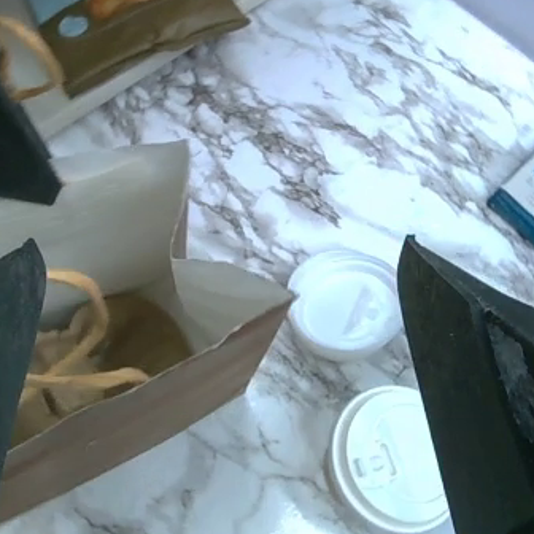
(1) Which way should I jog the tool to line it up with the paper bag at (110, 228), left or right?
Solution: Left.
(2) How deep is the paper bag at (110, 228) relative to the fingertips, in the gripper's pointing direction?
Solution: 0.102 m.
